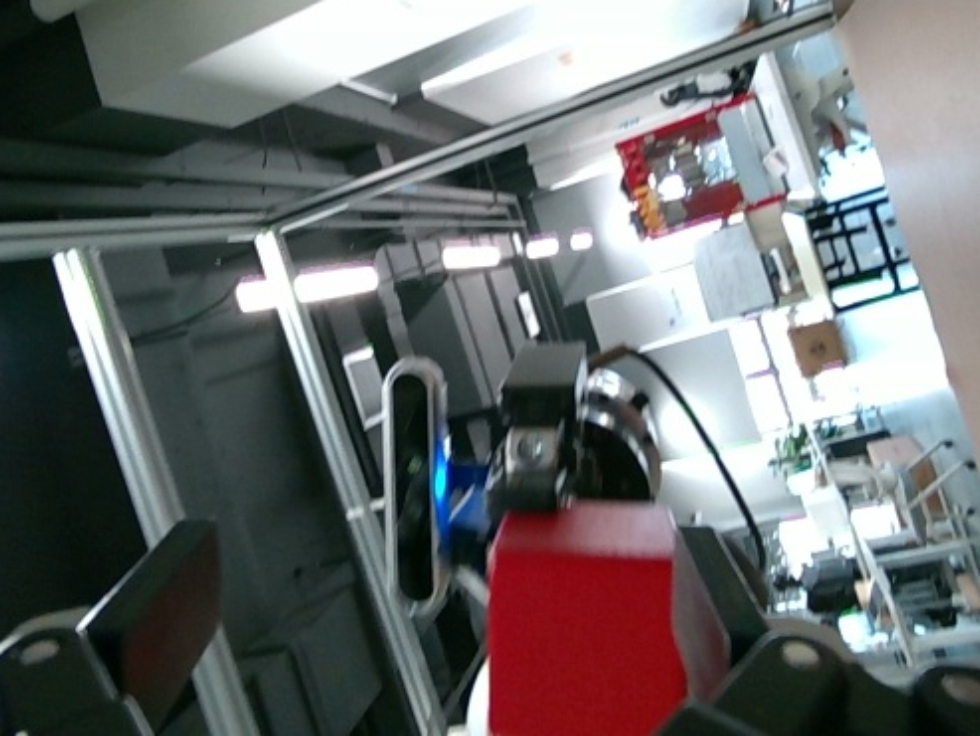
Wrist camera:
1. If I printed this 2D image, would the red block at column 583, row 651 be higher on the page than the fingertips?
No
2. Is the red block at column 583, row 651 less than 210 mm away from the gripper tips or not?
Yes
